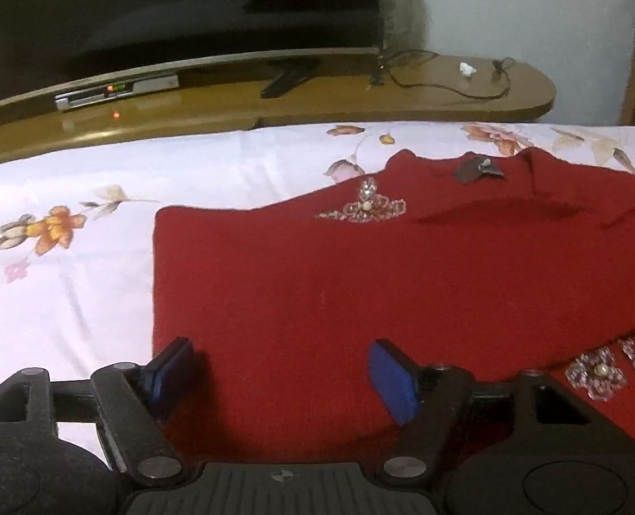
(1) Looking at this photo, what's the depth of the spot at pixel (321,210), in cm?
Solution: The depth is 25.0 centimeters.
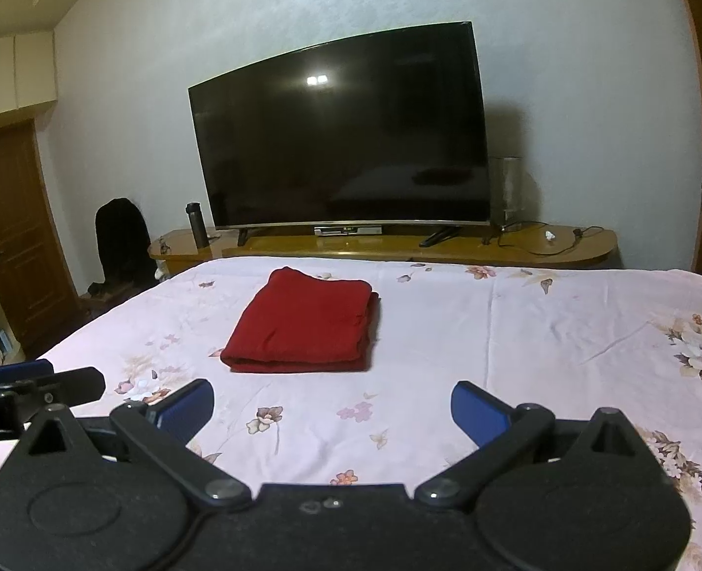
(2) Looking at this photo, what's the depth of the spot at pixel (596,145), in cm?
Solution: The depth is 108.5 centimeters.
